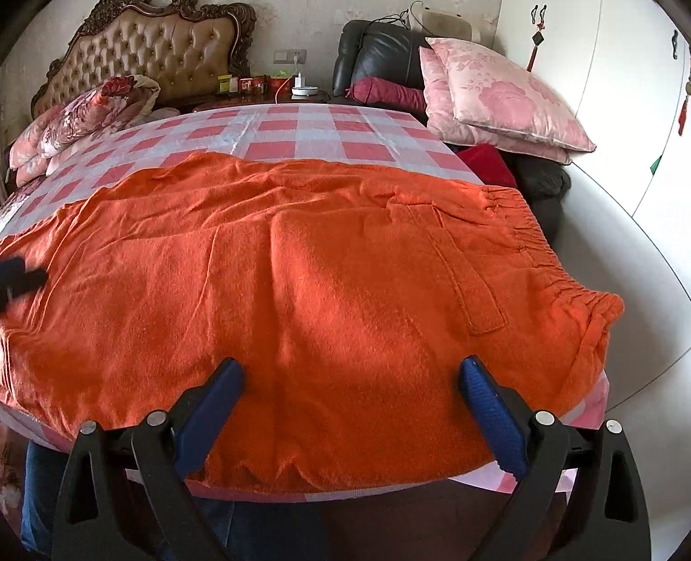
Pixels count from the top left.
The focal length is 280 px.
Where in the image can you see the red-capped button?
I don't see the red-capped button anywhere in the frame.
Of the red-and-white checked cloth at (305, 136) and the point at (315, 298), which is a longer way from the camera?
I think the red-and-white checked cloth at (305, 136).
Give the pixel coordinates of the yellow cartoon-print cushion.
I can't answer that: there isn't a yellow cartoon-print cushion in the photo.
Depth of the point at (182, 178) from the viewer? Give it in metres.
Looks like 0.217 meters.
